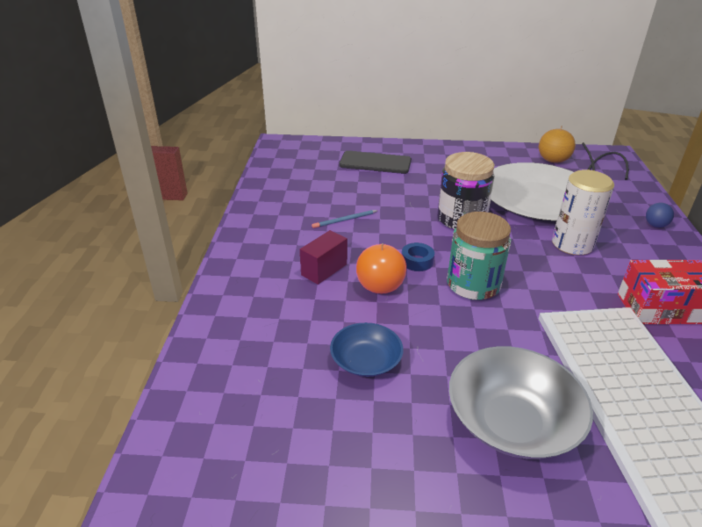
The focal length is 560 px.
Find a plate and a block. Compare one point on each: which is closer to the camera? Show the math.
Plate: at (530, 189), depth ≈ 106.7 cm
Block: at (323, 256), depth ≈ 81.6 cm
Compare the depths: 81.6 < 106.7
Closer: block
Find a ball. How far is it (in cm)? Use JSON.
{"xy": [660, 214], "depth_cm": 94.3}
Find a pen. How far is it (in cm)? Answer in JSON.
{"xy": [343, 219], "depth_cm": 97.3}
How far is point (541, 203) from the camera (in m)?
1.025
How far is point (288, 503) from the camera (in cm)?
55.8
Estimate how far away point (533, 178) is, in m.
1.095
